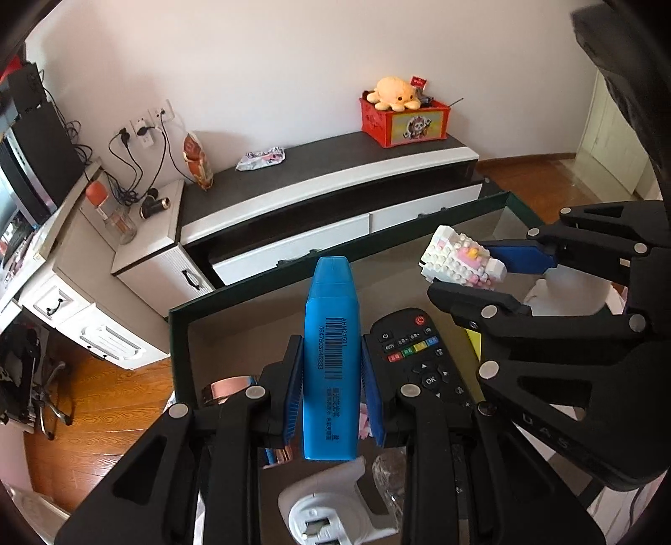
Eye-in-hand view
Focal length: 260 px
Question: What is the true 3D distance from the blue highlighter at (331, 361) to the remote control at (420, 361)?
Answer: roughly 7.3 centimetres

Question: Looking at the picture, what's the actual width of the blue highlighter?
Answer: 2.4 centimetres or so.

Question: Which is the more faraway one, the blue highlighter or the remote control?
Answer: The more distant is the remote control.

